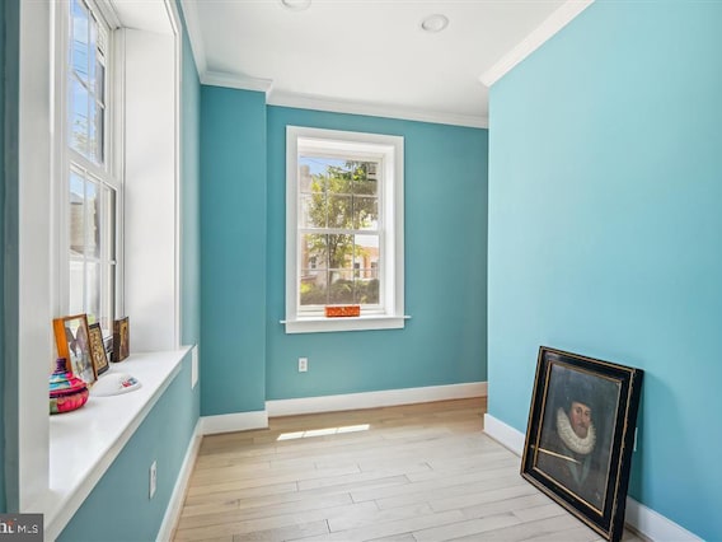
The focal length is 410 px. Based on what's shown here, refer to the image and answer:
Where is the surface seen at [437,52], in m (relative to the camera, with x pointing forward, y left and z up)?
(2.62, -0.49, 1.40)

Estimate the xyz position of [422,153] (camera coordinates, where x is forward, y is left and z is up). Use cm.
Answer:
(364, -55, 105)

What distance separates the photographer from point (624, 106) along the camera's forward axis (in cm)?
188

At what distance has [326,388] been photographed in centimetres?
338

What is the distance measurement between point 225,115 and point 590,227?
8.19 ft

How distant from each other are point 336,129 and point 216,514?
9.24 ft

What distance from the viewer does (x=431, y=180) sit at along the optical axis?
367 cm

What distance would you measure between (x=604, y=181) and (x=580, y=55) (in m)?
0.70

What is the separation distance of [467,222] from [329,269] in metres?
1.35

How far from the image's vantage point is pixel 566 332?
223cm

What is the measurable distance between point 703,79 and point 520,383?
180 cm

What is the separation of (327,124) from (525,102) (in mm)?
1572

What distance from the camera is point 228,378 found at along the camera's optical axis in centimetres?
298

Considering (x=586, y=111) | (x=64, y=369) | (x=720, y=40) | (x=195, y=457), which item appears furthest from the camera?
(x=195, y=457)

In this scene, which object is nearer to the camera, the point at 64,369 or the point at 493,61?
the point at 64,369

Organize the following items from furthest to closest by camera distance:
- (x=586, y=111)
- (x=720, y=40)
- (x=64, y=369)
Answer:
(x=586, y=111) > (x=720, y=40) > (x=64, y=369)

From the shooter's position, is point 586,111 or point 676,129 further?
point 586,111

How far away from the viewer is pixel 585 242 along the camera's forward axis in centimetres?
210

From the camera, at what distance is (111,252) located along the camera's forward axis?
183cm

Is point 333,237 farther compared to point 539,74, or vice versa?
point 333,237

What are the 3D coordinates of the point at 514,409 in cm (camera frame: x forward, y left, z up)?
(264, -99, -89)

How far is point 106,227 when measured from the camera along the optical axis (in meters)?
1.77

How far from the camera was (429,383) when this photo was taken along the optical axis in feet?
12.0
